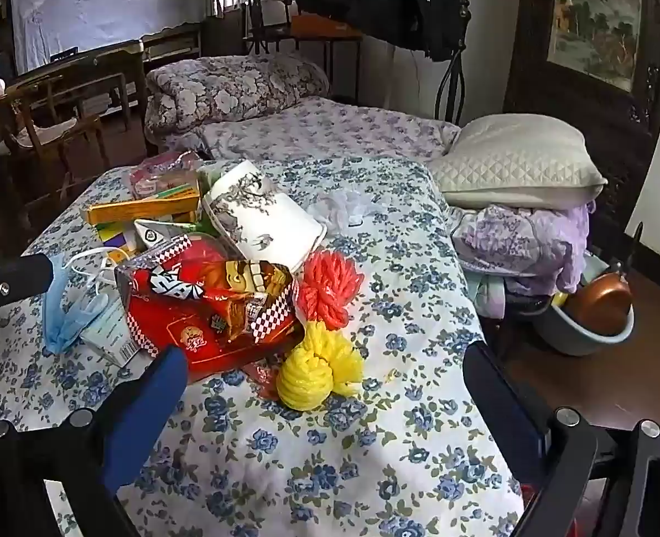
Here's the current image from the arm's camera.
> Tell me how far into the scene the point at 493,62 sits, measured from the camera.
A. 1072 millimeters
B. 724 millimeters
A.
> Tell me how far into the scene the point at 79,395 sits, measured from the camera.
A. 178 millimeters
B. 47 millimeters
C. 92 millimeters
A.
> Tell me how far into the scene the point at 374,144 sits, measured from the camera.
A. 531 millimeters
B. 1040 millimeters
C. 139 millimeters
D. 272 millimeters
B.
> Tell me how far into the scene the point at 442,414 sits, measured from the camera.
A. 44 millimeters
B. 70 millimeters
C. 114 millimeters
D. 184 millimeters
D.
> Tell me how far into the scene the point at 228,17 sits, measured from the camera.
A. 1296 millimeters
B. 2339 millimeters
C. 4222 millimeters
B.
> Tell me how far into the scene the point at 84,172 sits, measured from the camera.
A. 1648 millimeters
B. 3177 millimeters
A.
